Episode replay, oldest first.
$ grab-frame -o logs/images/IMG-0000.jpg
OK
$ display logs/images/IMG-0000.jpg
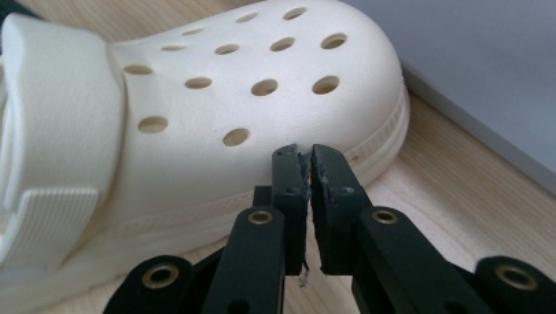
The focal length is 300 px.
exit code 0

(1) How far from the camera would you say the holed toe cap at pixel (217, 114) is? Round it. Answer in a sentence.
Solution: In this image, the depth of the holed toe cap at pixel (217, 114) is roughly 9 cm.
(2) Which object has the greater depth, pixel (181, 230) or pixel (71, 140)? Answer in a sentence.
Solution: In this photo, of pixel (181, 230) and pixel (71, 140), the more distant one is pixel (181, 230).
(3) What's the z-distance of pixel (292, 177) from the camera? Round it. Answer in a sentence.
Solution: Along the camera's viewing axis, pixel (292, 177) is 8 cm out.
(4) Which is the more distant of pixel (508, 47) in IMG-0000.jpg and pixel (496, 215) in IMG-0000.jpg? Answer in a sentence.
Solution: Between pixel (508, 47) in IMG-0000.jpg and pixel (496, 215) in IMG-0000.jpg, the greater distance from the camera belongs to pixel (508, 47) in IMG-0000.jpg.
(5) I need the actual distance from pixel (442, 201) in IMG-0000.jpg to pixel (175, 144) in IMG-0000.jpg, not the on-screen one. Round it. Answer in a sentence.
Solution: A string stretched from pixel (442, 201) in IMG-0000.jpg to pixel (175, 144) in IMG-0000.jpg would measure 12 cm.
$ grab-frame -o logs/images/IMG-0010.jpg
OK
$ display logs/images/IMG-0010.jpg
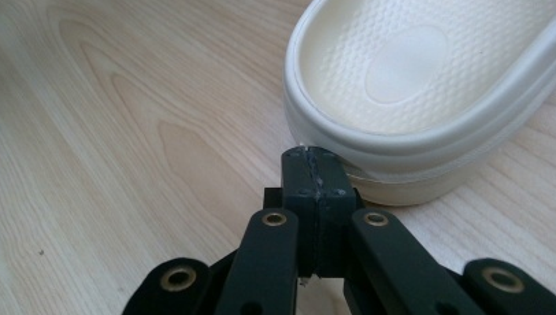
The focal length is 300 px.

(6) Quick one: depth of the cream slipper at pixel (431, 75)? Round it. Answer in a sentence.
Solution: The estimated depth of the cream slipper at pixel (431, 75) from the camera is 11 cm.
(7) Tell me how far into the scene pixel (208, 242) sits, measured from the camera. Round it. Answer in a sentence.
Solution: Pixel (208, 242) has a depth from the camera of 13 cm.
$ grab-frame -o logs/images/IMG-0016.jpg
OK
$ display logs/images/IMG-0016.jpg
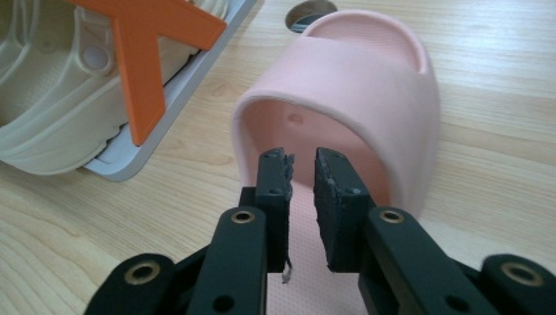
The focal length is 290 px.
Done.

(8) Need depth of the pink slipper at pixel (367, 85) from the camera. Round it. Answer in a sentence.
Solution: The estimated depth of the pink slipper at pixel (367, 85) from the camera is 13 cm.
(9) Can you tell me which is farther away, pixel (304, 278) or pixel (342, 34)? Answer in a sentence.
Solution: Comparing how far pixel (304, 278) and pixel (342, 34) are from the camera, the farther is pixel (342, 34).
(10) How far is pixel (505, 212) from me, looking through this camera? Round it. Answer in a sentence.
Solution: From the lens, pixel (505, 212) is about 15 cm away.
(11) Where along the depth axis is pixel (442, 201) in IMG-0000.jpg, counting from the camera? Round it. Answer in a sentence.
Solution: The distance from the camera to pixel (442, 201) in IMG-0000.jpg is 14 cm.
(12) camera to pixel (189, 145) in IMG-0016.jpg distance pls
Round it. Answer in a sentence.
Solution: Pixel (189, 145) in IMG-0016.jpg has a depth from the camera of 23 cm.
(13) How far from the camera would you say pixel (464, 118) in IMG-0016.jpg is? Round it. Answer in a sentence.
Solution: Looking through the camera, pixel (464, 118) in IMG-0016.jpg is about 18 cm away.
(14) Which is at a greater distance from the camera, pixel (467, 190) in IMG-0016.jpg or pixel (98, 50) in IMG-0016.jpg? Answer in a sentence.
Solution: Out of pixel (467, 190) in IMG-0016.jpg and pixel (98, 50) in IMG-0016.jpg, the one further from the camera is pixel (98, 50) in IMG-0016.jpg.
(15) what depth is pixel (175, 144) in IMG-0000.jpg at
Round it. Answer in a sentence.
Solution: From the lens, pixel (175, 144) in IMG-0000.jpg is about 9 cm away.
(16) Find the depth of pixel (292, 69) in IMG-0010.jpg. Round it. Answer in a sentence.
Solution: Looking through the camera, pixel (292, 69) in IMG-0010.jpg is about 11 cm away.
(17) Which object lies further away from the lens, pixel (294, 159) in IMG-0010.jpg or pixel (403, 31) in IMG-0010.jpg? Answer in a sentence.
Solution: Comparing how far pixel (294, 159) in IMG-0010.jpg and pixel (403, 31) in IMG-0010.jpg are from the camera, the farther is pixel (403, 31) in IMG-0010.jpg.
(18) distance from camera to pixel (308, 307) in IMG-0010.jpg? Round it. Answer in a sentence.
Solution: Pixel (308, 307) in IMG-0010.jpg appears at a camera distance of 11 cm.
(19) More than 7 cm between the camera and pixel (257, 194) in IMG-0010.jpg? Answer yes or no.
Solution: Yes.
